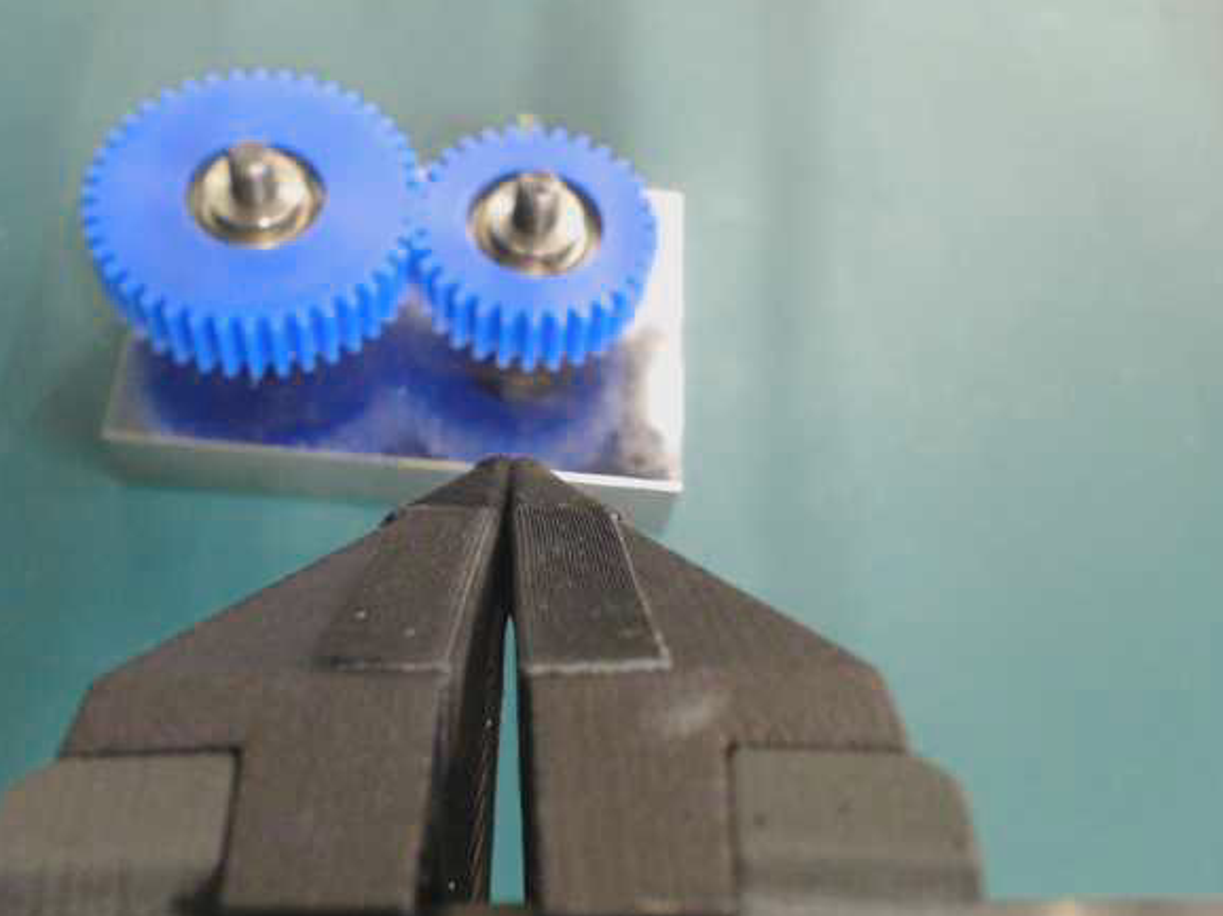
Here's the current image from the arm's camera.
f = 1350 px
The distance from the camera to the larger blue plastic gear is 0.32 m.
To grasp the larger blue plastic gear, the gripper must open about 0.08 m.
